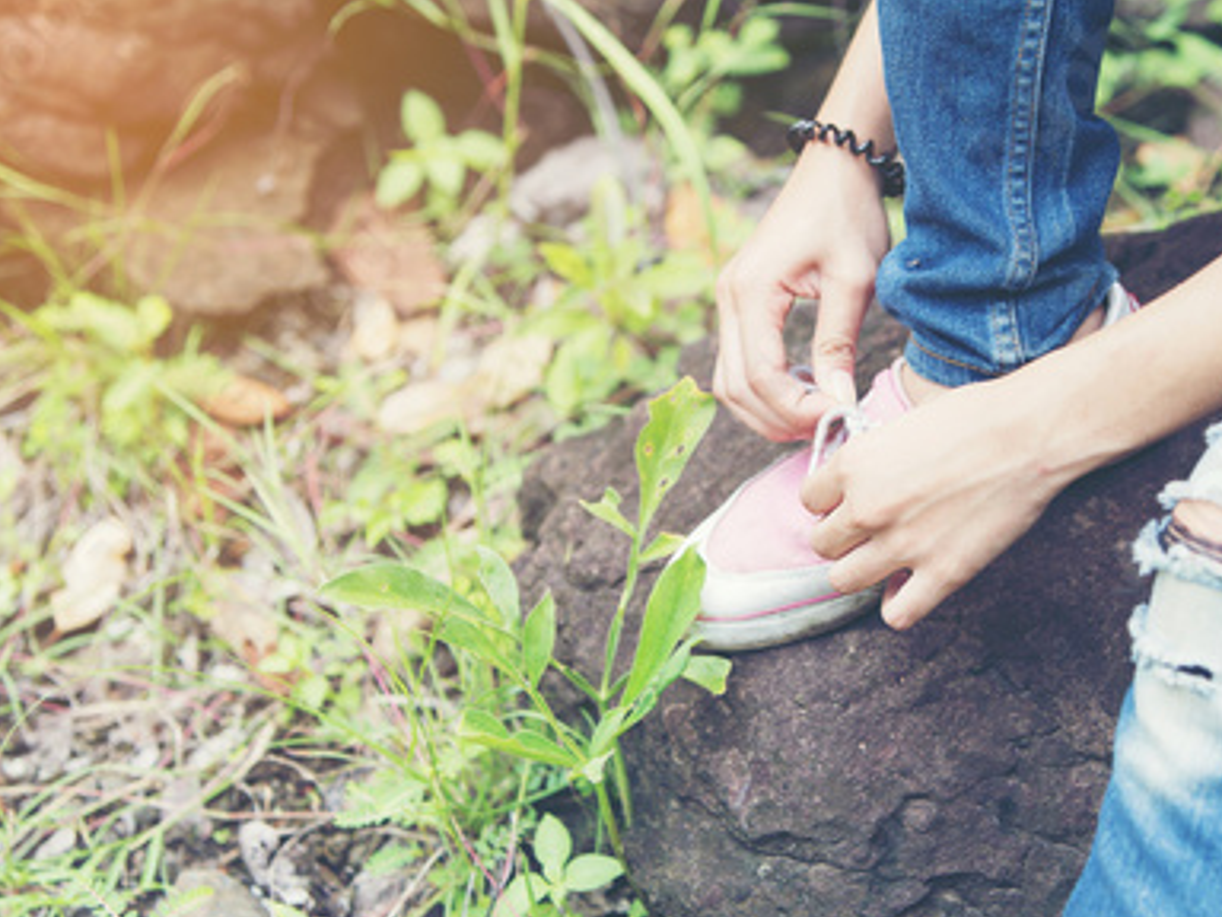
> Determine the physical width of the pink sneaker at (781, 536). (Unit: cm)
Best guess: 8.0 centimeters.
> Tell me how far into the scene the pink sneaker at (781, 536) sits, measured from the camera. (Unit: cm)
Roughly 68.1 centimeters.
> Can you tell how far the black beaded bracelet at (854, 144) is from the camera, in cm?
It's roughly 71.0 centimeters from the lens.
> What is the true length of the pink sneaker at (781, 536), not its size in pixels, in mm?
Probably 245 millimeters.
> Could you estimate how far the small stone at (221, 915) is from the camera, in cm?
Approximately 74.9 centimeters.
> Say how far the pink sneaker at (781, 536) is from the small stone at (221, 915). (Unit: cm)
They're about 33.9 centimeters apart.
